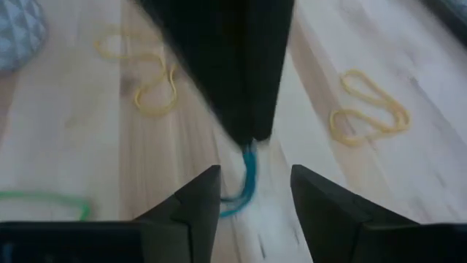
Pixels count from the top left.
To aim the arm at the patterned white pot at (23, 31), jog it 20 centimeters to the left and 7 centimeters up.
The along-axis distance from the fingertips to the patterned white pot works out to 13 centimeters.
